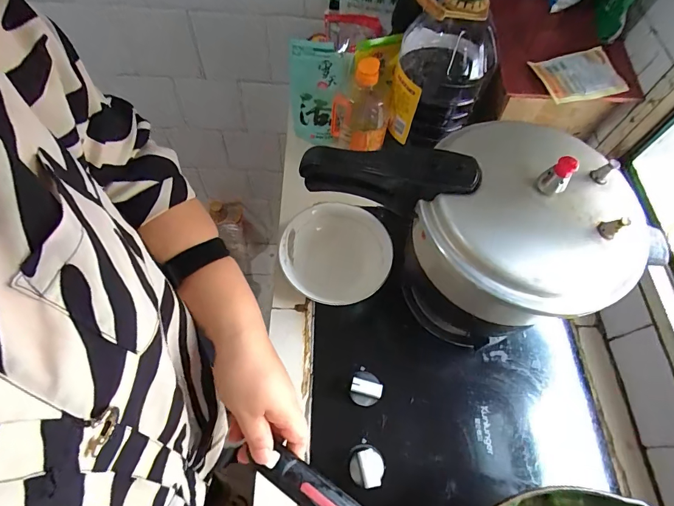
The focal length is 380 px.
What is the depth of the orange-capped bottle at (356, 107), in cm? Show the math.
Endpoints: (364, 56), (364, 151)
True size ≈ 15.6 cm
Apparent size = 151 − 56 = 95 px
Distance from the camera = focal length × true size / apparent size = 380 × 15.6 / 95 = 62.4 cm
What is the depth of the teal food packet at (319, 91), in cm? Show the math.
Endpoints: (322, 41), (313, 143)
True size ≈ 17.7 cm
Apparent size = √((322 − 313)² + (143 − 41)²) = 102 px
Distance from the camera = focal length × true size / apparent size = 380 × 17.7 / 102 = 65.9 cm
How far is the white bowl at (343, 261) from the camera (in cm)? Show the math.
Endpoints: (278, 254), (393, 254)
True size ≈ 18.1 cm
Apparent size = 393 − 278 = 115 px
Distance from the camera = focal length × true size / apparent size = 380 × 18.1 / 115 = 59.8 cm
